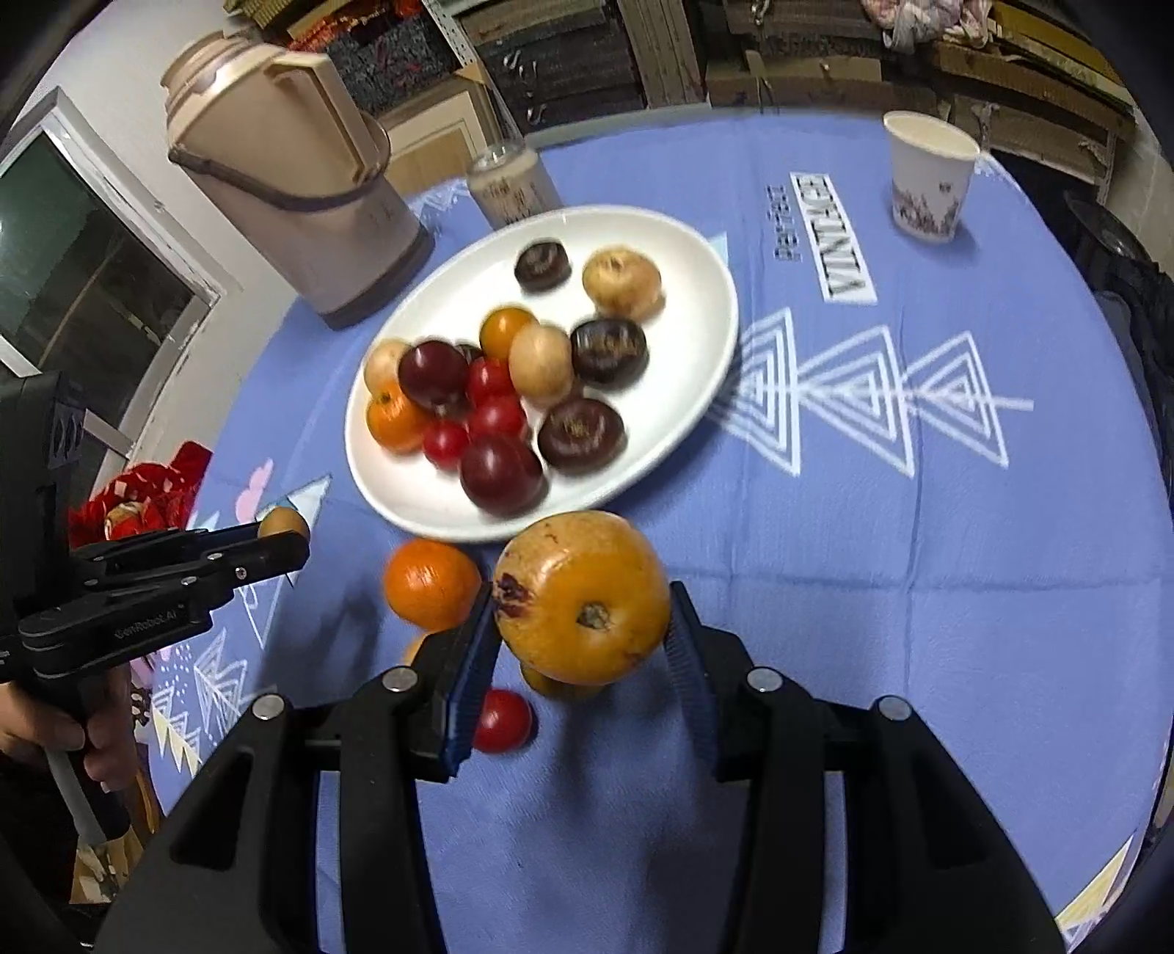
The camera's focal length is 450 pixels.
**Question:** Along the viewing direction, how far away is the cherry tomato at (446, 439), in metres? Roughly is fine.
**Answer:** 0.24 m or so.

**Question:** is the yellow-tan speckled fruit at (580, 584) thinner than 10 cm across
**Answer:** yes

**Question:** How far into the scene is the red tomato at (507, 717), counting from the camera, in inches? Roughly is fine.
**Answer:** Depth: 7 in.

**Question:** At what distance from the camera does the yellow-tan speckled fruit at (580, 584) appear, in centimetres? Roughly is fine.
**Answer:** 11 cm, roughly.

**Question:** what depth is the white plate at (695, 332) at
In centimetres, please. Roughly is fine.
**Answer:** It's roughly 24 cm from the lens.

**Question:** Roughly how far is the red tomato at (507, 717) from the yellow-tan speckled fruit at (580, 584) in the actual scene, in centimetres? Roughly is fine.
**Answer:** Somewhere around 10 cm.

